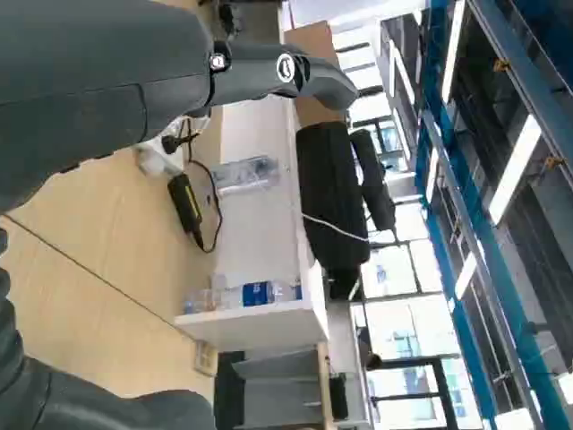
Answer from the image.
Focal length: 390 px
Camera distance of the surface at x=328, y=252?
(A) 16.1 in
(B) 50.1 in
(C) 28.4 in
C

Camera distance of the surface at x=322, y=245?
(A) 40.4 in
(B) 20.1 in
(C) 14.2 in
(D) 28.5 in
D

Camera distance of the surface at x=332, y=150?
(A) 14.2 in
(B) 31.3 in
B

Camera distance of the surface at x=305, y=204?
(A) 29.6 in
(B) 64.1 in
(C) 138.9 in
A

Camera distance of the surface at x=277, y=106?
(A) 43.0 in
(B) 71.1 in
A

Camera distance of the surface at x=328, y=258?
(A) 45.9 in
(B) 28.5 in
B

